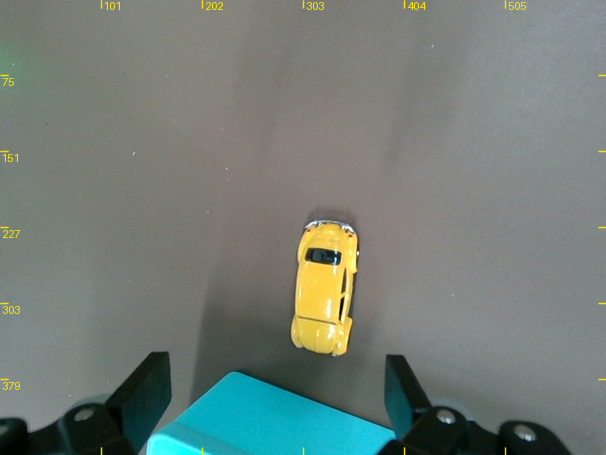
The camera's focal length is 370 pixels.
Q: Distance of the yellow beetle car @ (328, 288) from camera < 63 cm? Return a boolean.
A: true
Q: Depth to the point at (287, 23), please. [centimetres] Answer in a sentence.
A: From the look of it, the point at (287, 23) is 27.6 cm from the camera.
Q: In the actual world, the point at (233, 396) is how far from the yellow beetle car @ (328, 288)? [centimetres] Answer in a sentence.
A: In the real scene, the point at (233, 396) and the yellow beetle car @ (328, 288) are separated by 12.5 cm, point to point.
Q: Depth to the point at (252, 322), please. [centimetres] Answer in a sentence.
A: The picture puts the point at (252, 322) at a depth of 32.8 cm.
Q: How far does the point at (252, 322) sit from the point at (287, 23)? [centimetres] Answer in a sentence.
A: A straight line from the point at (287, 23) to the point at (252, 322) would be 24.8 cm long.
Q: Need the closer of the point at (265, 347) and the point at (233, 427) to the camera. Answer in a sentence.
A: Comparing the point at (265, 347) and the point at (233, 427), the smaller distance from the camera belongs to the point at (233, 427).
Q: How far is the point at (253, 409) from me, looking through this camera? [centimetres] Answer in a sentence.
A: The distance from the camera to the point at (253, 409) is 28.8 cm.
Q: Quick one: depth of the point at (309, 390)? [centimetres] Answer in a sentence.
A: The estimated depth of the point at (309, 390) from the camera is 32.3 cm.
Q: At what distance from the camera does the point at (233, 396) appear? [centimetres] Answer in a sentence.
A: In this image, the depth of the point at (233, 396) is roughly 30.0 cm.
